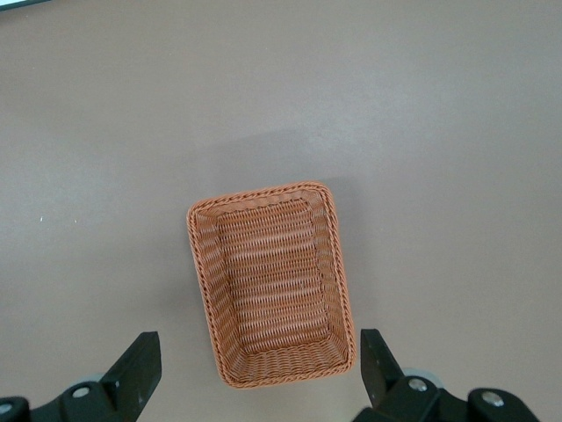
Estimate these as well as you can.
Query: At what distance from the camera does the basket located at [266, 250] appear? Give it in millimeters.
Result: 622 mm
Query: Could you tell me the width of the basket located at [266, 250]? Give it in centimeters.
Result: 24.2 cm
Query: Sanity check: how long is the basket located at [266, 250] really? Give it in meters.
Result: 0.339 m
